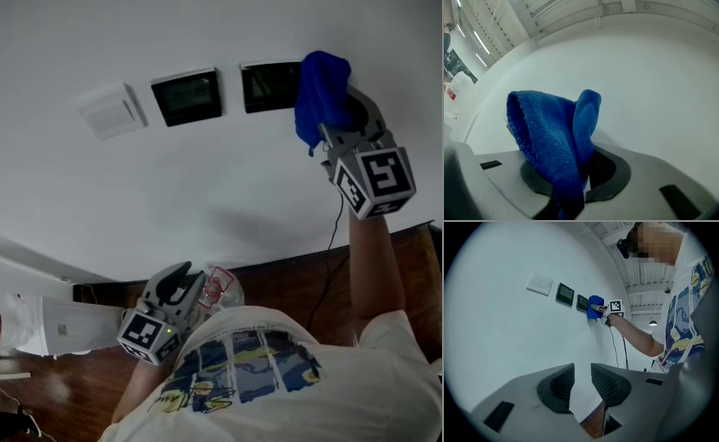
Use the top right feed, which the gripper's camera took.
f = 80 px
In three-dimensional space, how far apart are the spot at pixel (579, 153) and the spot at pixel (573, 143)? 1.2 cm
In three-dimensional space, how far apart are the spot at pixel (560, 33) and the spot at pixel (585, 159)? 139.4 cm
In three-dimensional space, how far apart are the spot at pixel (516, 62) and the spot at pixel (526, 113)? 156.0 cm
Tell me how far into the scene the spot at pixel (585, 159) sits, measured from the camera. 8.1 cm
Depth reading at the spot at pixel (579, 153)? 8.0 cm
